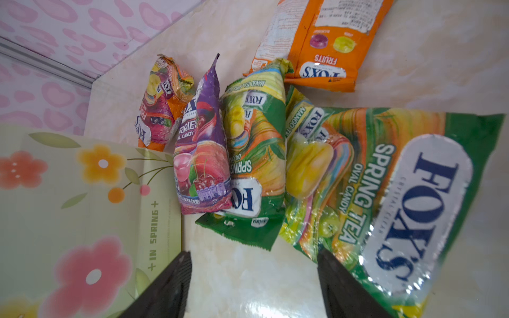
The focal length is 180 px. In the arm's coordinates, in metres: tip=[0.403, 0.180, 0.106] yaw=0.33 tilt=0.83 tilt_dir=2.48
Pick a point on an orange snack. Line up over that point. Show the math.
Orange snack: pixel (319, 33)
Going straight down, the gripper lands at: (297, 237)
Gap right in the image ≈ 0.032 m
Gap up in the image ≈ 0.171 m
Image right, in the arm's axes = (cos(yaw), sin(yaw)) = (cos(0.33), sin(0.33)) = (0.946, 0.324)
Image up, in the arm's axes = (-sin(yaw), cos(yaw)) = (-0.324, 0.946)
Move = gap right × image right + gap up × image up = 0.032 × (0.946, 0.324) + 0.171 × (-0.324, 0.946) = (-0.025, 0.172) m
Target = tip + move = (0.403, 0.180) + (-0.025, 0.172) = (0.378, 0.352) m
Length of the move = √((-0.025)² + 0.172²) = 0.174 m
Already lined up (within 0.02 m)? 0.174 ≥ 0.02, so no
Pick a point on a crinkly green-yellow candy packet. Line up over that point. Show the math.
Crinkly green-yellow candy packet: pixel (384, 169)
Going straight down, the gripper lands at: (297, 237)
Gap right in the image ≈ 0.068 m
Gap up in the image ≈ 0.050 m
Image right, in the arm's axes = (cos(yaw), sin(yaw)) = (cos(0.33), sin(0.33)) = (0.946, 0.324)
Image up, in the arm's axes = (-sin(yaw), cos(yaw)) = (-0.324, 0.946)
Move = gap right × image right + gap up × image up = 0.068 × (0.946, 0.324) + 0.050 × (-0.324, 0.946) = (0.048, 0.069) m
Target = tip + move = (0.403, 0.180) + (0.048, 0.069) = (0.451, 0.249) m
Length of the move = √(0.048² + 0.069²) = 0.084 m
Already lined up (within 0.02 m)? 0.084 ≥ 0.02, so no
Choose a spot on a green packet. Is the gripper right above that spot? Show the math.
Green packet: pixel (253, 100)
Going straight down, the gripper lands at: (297, 237)
Gap right in the image ≈ -0.025 m
Gap up in the image ≈ 0.114 m
Image right, in the arm's axes = (cos(yaw), sin(yaw)) = (cos(0.33), sin(0.33)) = (0.946, 0.324)
Image up, in the arm's axes = (-sin(yaw), cos(yaw)) = (-0.324, 0.946)
Move = gap right × image right + gap up × image up = -0.025 × (0.946, 0.324) + 0.114 × (-0.324, 0.946) = (-0.061, 0.100) m
Target = tip + move = (0.403, 0.180) + (-0.061, 0.100) = (0.342, 0.280) m
Length of the move = √((-0.061)² + 0.100²) = 0.117 m
Lined up (within 0.02 m)? 0.117 ≥ 0.02, so no
